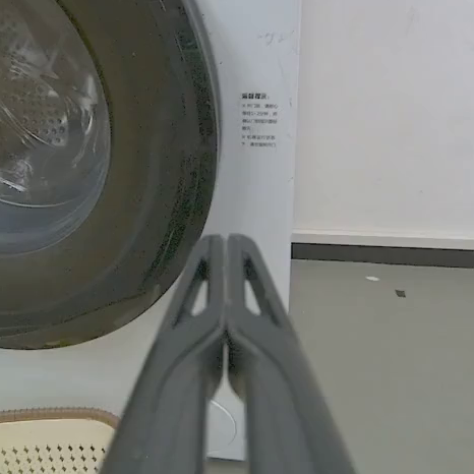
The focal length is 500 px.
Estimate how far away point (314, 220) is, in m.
1.03
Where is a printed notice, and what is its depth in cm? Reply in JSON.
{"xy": [261, 112], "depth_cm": 40.7}
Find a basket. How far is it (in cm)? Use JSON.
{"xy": [31, 451], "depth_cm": 56.1}
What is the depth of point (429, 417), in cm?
71.2
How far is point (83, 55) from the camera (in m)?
0.43
